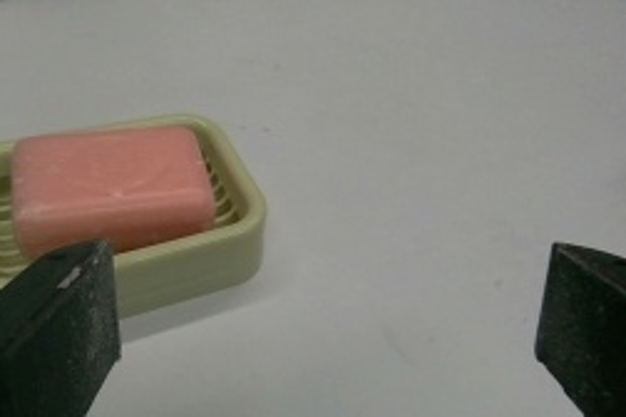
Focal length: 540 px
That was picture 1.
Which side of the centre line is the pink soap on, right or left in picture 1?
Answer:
left
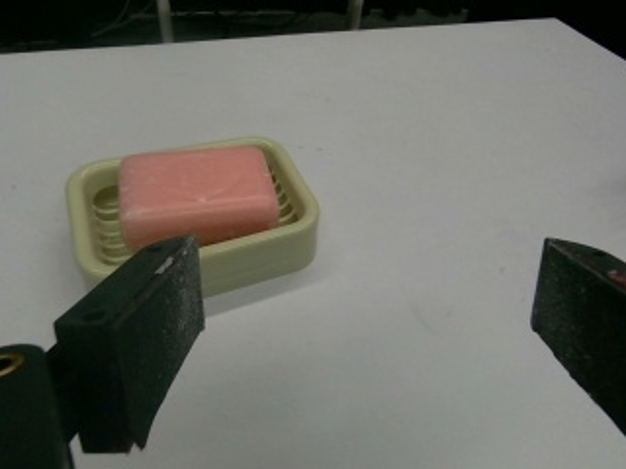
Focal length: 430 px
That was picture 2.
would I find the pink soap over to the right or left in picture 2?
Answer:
left
